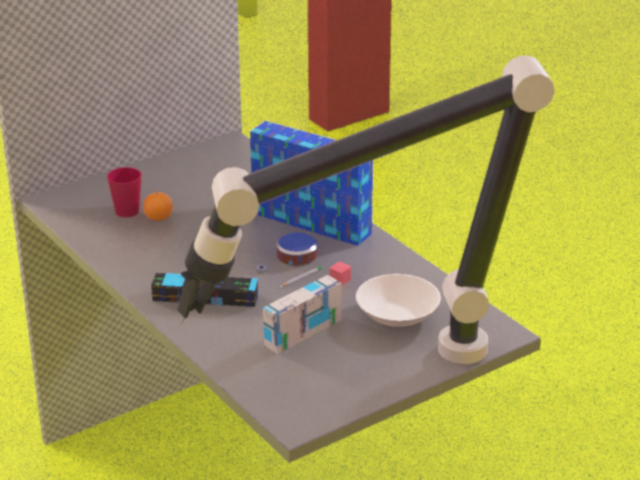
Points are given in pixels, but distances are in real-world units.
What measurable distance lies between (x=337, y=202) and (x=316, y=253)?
0.118 metres

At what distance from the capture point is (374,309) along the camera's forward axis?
286.6 centimetres

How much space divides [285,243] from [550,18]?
320.3cm

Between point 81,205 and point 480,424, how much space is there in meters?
1.161

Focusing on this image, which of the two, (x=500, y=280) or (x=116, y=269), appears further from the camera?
(x=500, y=280)

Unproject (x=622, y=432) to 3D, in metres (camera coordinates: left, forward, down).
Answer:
(-0.752, 3.650, 0.479)

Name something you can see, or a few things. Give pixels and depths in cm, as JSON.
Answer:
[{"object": "can", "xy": [296, 249], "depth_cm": 300.5}, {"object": "bowl", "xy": [398, 299], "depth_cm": 289.7}]

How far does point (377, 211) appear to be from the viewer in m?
4.601

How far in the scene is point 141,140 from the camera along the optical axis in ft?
11.140

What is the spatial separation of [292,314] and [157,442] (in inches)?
40.35

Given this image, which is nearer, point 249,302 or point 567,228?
point 249,302

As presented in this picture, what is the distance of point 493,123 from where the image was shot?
5123 millimetres

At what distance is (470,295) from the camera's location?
2.645 metres

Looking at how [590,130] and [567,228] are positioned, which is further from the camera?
[590,130]

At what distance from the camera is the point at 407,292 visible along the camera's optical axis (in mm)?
2900

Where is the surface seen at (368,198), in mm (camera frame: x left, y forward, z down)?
(-101, 3063, -87)

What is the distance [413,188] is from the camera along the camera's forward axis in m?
4.726

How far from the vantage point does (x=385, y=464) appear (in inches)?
139.76
